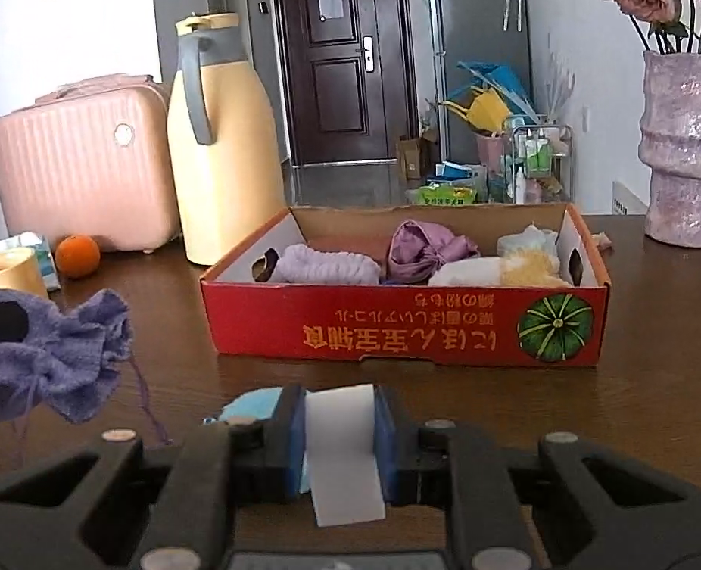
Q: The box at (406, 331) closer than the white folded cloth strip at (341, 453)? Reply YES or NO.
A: NO.
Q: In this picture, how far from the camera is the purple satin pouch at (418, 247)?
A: Around 59 centimetres.
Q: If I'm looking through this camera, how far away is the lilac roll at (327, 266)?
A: Around 55 centimetres.
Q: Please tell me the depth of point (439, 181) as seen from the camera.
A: Around 314 centimetres.
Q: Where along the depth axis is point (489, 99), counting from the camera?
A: Around 268 centimetres.
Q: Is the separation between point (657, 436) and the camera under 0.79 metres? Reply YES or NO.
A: YES.
